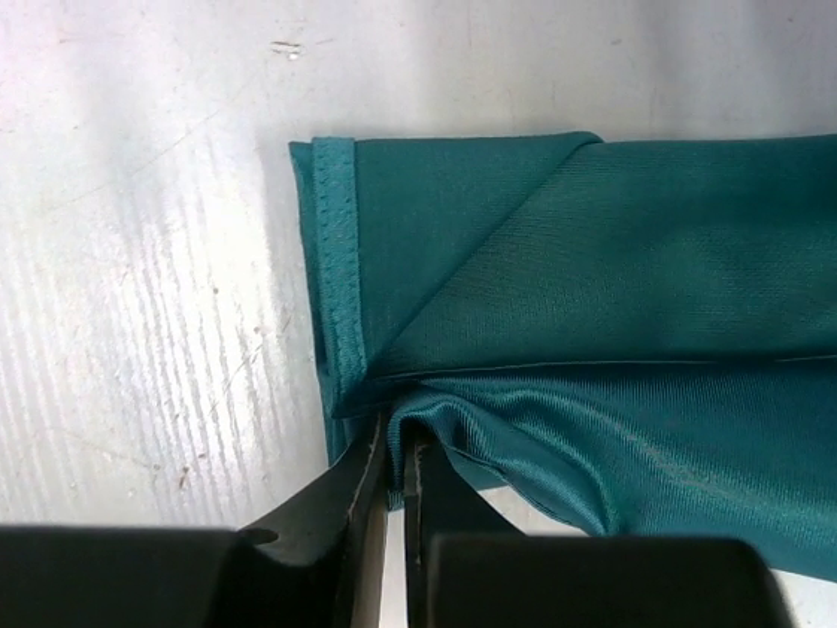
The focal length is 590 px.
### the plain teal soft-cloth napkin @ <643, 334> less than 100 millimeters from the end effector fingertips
Yes

